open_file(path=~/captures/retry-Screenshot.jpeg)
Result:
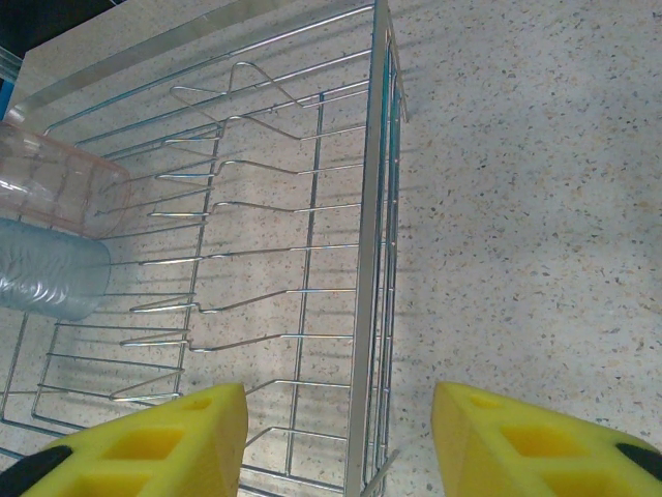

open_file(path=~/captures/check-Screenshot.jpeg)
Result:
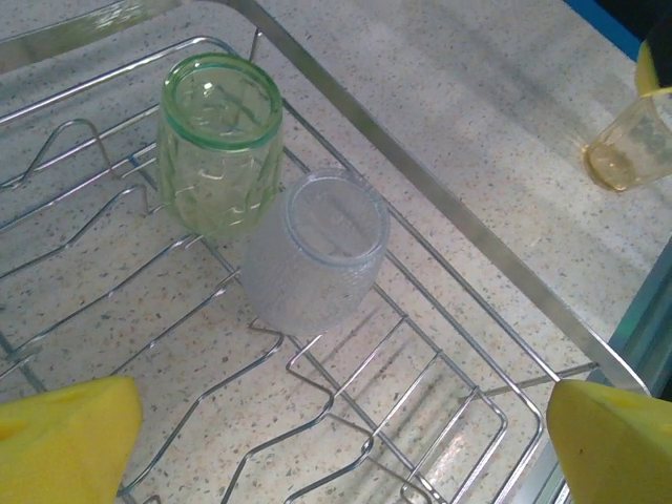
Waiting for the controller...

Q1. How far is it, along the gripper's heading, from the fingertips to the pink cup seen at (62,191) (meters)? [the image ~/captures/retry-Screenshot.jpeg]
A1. That'd be 0.287 m.

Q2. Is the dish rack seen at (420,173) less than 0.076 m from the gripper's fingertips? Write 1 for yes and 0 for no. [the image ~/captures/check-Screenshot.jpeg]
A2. 0

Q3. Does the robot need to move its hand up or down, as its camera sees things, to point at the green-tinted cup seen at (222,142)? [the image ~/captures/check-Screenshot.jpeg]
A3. In the picture, up.

